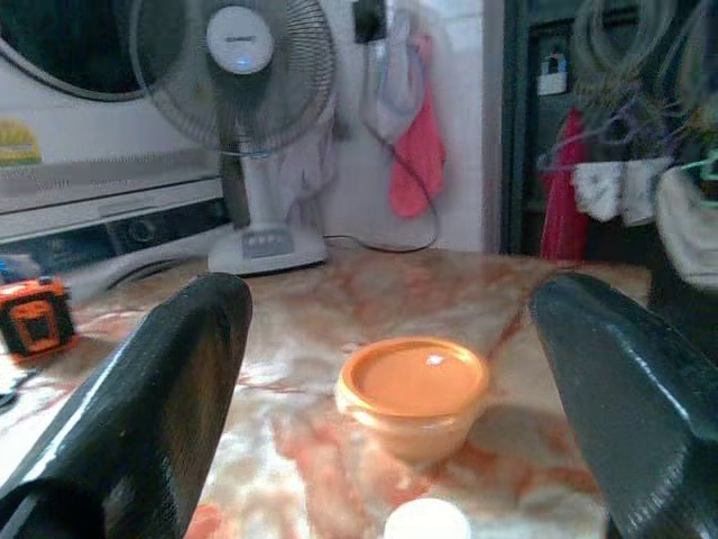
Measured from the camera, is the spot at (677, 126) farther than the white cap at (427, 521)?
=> Yes.
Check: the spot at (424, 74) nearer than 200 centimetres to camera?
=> Yes.
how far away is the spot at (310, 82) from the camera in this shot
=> 81.0 centimetres.
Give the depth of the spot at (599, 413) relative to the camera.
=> 7.4 centimetres.
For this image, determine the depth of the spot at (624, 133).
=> 76.0 centimetres.
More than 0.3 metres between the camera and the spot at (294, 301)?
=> Yes.
